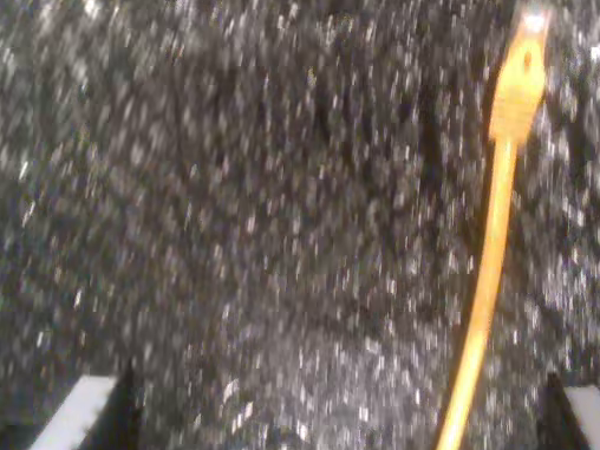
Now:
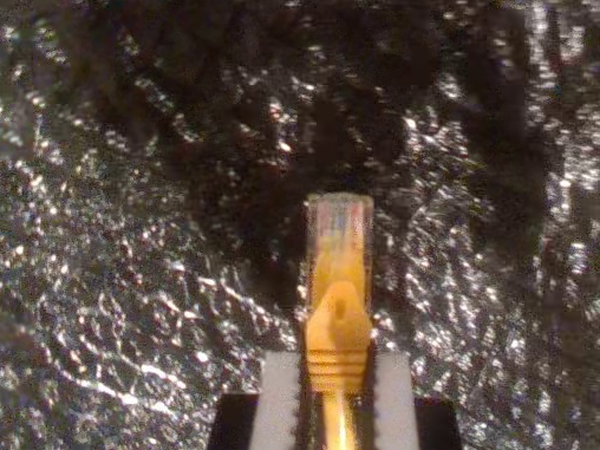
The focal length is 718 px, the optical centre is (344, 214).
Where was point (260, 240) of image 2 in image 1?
[482, 46]
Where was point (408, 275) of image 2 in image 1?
[588, 102]
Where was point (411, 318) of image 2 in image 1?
[585, 144]
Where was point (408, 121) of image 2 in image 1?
out of view
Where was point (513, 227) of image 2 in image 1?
out of view
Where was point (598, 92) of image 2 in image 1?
out of view
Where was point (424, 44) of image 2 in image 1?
out of view
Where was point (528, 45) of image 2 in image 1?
out of view
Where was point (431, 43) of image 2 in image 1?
out of view
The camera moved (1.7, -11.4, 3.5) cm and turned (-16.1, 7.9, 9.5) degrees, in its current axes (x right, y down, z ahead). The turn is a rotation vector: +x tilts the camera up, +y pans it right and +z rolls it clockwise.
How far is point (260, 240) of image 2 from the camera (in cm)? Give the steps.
Same point in image 1: (482, 46)
Lens distortion: small
With the camera's turn undone = (482, 46) rotated by (16.1, -7.9, -9.5) degrees = (341, -198)
Shift in y = -198 - 240 = -438 px
Pixels from centre = -198 - 214 = -412 px
Depth = (focal length * move down - pixels from centre * move ahead) / shift = (718 * (-11.4) - (-412) * 3.5) / (-438) = (-8185.2 - (-1442)) / (-438) = -6743.2 / (-438) = 15.4 cm
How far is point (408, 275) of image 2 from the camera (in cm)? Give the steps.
Same point in image 1: (588, 102)
Lens distortion: small
With the camera's turn undone = (588, 102) rotated by (16.1, -7.9, -9.5) degrees = (459, -146)
Shift in y = -146 - 275 = -421 px
Pixels from centre = -146 - 214 = -360 px
Depth = (focal length * move down - pixels from centre * move ahead) / shift = (718 * (-11.4) - (-360) * 3.5) / (-421) = (-8185.2 - (-1260)) / (-421) = -6925.2 / (-421) = 16.4 cm
